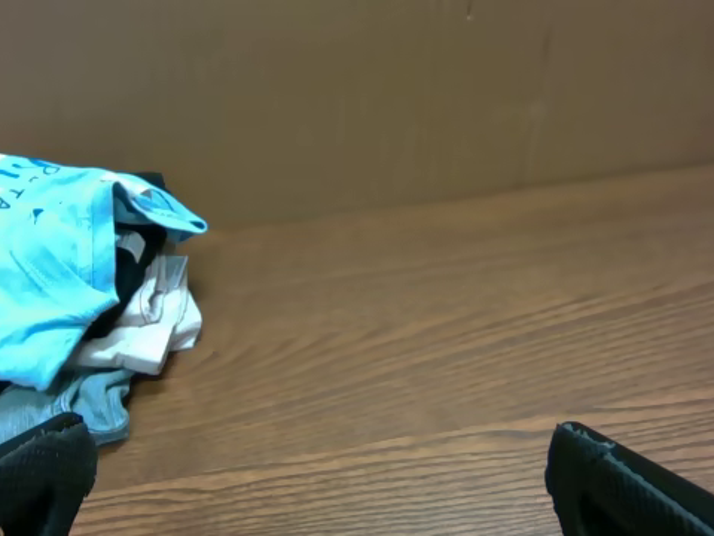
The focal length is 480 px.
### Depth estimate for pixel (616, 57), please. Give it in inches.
About 23.6in.

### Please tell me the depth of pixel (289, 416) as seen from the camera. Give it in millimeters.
Depth: 326mm.

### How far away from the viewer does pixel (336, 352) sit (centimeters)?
About 38.6cm.

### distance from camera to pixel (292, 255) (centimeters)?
It's 53.5cm away.

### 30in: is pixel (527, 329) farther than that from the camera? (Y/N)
N

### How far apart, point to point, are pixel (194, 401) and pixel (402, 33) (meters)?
Close to 0.430m.

